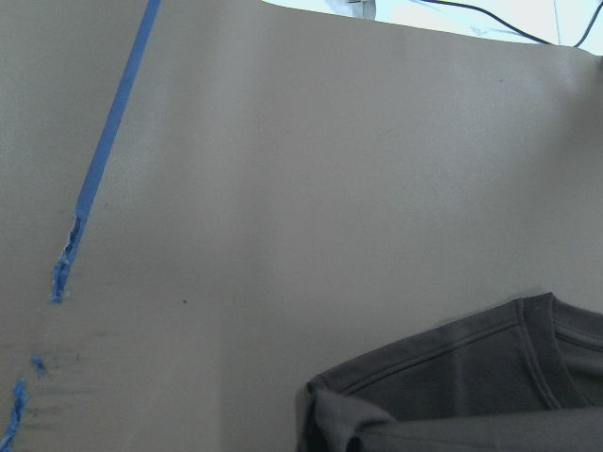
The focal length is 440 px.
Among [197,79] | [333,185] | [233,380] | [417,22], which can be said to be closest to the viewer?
[233,380]

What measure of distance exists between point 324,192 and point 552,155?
17.2 cm

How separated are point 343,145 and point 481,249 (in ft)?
0.39

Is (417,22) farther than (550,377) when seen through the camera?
Yes

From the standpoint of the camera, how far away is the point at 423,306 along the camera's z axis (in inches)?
10.76

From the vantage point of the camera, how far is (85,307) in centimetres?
25.9

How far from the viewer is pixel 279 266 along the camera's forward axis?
0.28m

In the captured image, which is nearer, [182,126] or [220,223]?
[220,223]

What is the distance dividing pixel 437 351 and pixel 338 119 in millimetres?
173

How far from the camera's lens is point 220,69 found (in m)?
0.33

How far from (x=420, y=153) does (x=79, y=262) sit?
23.8 centimetres

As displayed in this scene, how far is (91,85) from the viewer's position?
0.32 m

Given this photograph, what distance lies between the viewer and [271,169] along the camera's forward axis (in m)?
0.30

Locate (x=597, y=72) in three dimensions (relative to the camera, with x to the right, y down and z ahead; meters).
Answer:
(0.239, -0.126, 0.351)

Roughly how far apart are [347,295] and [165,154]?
0.15 m

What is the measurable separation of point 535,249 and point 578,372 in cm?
8.0

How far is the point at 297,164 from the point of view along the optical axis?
303mm

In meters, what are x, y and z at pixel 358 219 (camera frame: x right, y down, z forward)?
(0.038, -0.006, 0.292)

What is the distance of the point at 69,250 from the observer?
0.889ft

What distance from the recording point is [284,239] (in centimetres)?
28.3

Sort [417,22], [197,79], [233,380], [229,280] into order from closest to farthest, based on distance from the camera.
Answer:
[233,380], [229,280], [197,79], [417,22]

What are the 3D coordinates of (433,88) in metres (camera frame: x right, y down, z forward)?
(0.101, -0.108, 0.336)
